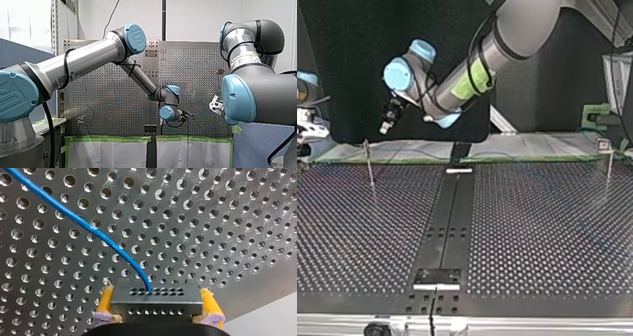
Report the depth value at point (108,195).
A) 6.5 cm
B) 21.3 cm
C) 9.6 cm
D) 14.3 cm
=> B
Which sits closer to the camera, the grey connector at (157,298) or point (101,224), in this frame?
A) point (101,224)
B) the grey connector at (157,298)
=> B
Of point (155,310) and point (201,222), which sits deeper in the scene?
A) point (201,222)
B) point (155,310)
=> A
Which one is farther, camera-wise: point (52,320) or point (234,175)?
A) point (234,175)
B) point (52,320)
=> B
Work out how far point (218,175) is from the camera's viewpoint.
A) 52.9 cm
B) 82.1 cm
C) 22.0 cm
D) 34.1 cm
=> C
